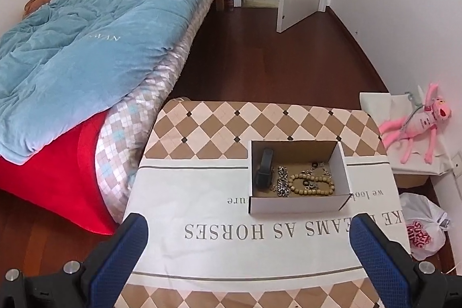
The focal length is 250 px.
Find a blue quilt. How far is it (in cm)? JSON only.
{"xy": [81, 52], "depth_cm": 49.4}
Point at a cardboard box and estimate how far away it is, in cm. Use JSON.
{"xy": [297, 155], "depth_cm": 49.9}
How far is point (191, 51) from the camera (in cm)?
164.1
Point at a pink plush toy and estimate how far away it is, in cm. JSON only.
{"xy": [436, 110], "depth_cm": 76.9}
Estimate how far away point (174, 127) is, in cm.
58.0
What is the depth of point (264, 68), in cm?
151.5
